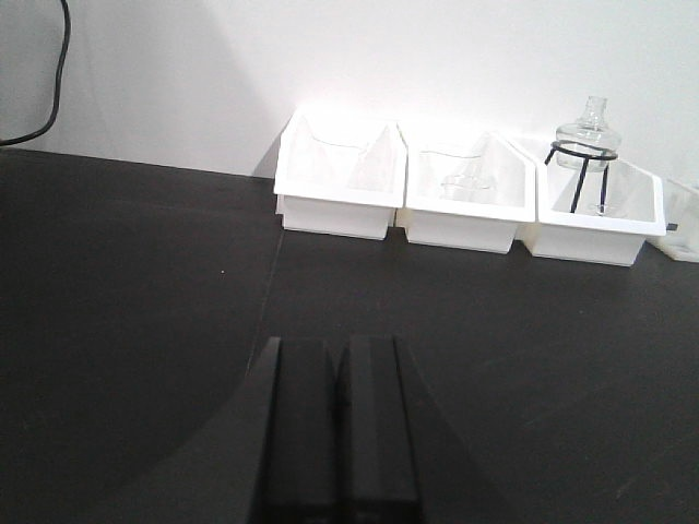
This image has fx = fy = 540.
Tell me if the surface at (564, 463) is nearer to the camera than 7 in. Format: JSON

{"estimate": false}

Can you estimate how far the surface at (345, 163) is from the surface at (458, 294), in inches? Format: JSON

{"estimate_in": 12.2}

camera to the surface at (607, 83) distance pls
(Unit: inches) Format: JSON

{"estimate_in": 31.7}

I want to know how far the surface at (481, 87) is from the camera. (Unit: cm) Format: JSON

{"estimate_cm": 80.9}

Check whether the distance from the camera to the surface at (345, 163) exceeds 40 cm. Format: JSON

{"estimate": true}

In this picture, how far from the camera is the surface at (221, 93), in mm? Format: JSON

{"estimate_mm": 814}

